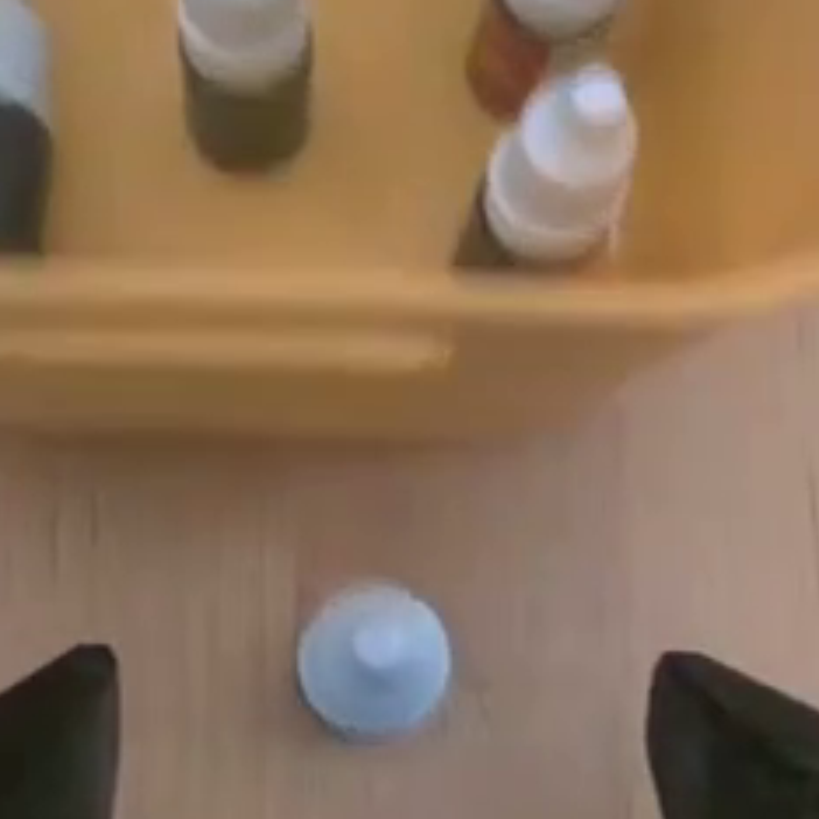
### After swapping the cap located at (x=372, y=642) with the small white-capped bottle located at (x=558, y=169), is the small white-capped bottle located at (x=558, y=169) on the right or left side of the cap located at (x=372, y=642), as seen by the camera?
Left

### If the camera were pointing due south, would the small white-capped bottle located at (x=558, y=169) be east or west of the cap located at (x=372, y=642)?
West

